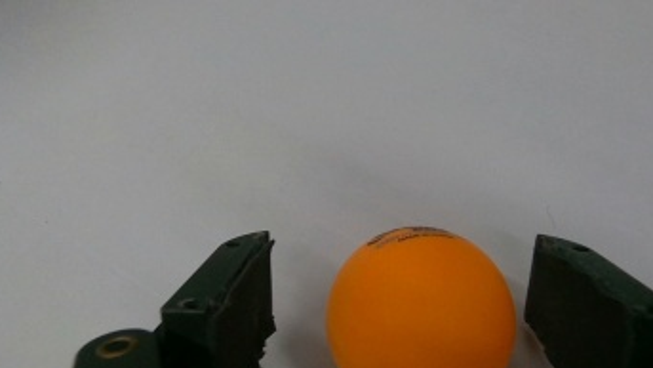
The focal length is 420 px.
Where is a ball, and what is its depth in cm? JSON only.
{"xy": [421, 321], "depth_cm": 7.7}
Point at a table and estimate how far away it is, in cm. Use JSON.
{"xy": [356, 115], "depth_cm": 15.3}
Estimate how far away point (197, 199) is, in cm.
13.7
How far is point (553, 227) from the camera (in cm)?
12.2
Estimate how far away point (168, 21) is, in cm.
19.8
